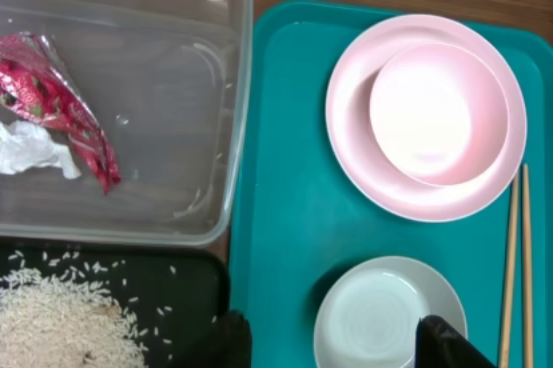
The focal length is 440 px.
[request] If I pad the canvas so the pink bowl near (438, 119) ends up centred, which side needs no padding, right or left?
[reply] left
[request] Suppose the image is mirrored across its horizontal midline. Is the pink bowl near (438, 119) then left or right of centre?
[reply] right
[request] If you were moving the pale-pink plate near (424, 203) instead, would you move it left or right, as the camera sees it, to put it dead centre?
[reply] left
